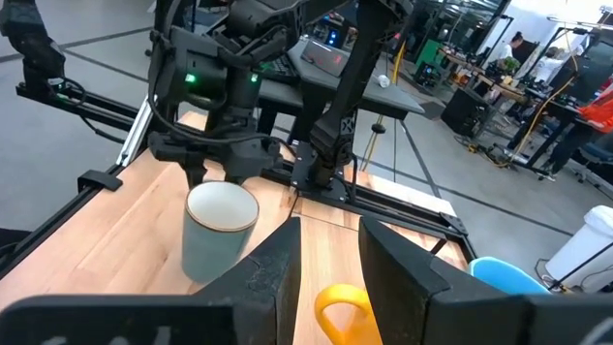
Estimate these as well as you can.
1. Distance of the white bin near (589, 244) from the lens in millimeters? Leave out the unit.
2155
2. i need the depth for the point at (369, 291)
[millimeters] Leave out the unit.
93
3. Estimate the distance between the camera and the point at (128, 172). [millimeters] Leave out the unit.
556
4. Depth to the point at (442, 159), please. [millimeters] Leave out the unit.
3719
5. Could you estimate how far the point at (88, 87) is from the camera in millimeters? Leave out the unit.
2408
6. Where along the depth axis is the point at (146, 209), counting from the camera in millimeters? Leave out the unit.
503
